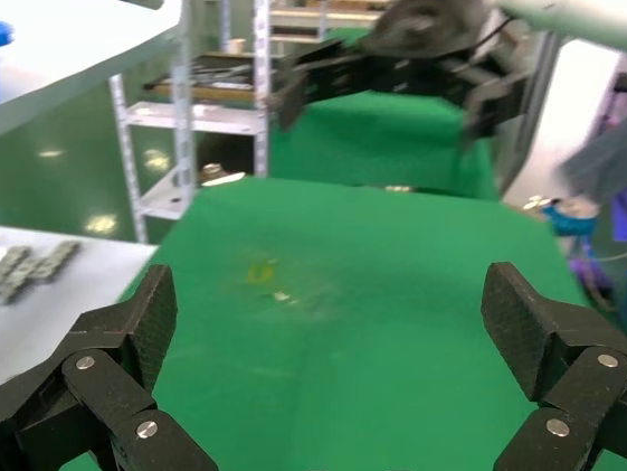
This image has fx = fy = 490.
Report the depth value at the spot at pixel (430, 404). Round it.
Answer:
Roughly 19in.
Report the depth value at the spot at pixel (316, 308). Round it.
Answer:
Roughly 23in.
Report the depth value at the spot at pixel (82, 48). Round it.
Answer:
Roughly 22in.
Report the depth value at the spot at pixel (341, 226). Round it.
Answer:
Roughly 30in.
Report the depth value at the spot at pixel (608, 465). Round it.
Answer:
Roughly 17in.
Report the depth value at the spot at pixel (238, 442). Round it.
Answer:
Roughly 17in.
